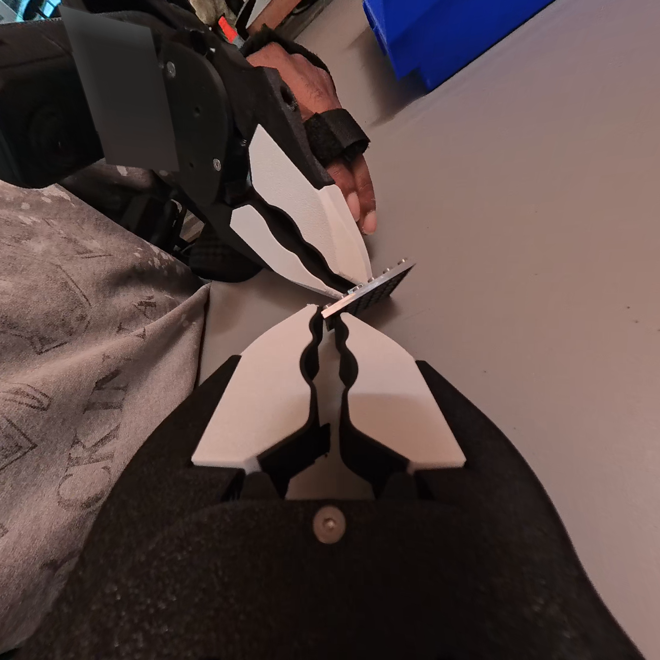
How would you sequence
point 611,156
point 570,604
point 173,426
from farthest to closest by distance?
1. point 611,156
2. point 173,426
3. point 570,604

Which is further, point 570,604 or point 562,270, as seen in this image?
point 562,270

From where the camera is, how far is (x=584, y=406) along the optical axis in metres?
0.111

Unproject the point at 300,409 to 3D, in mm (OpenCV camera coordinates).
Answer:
(-8, 22, 76)

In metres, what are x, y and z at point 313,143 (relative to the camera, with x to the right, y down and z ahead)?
(-0.008, -0.094, 0.139)

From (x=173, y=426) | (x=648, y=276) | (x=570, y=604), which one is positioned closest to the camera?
(x=570, y=604)

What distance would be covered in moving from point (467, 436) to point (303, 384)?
0.152 ft

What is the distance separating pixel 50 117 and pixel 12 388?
0.168m

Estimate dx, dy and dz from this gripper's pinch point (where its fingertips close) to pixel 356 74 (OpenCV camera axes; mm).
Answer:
(32, -306, 197)

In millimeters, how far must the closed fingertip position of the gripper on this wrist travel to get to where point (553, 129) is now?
173

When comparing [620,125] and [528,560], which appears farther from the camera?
[620,125]

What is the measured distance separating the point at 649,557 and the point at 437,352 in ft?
0.321

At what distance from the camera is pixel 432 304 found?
0.165 m

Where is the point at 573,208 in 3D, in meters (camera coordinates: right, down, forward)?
(0.124, -0.062, 0.141)

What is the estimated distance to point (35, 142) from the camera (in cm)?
10.3

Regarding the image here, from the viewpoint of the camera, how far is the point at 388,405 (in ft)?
0.254

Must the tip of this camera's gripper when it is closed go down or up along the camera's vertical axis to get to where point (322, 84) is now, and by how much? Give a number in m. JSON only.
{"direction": "up", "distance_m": 0.135}

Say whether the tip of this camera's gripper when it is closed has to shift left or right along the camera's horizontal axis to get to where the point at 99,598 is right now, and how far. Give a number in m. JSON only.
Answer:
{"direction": "left", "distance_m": 0.036}

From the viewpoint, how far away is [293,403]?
0.078 meters

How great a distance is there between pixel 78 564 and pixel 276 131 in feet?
0.493

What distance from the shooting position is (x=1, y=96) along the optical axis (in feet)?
0.290

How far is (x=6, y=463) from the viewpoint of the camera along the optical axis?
0.167 metres

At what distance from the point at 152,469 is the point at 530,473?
0.277 feet

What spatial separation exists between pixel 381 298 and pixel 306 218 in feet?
0.221

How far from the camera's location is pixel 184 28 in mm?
121

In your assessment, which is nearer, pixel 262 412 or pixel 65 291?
pixel 262 412

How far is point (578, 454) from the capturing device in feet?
0.350
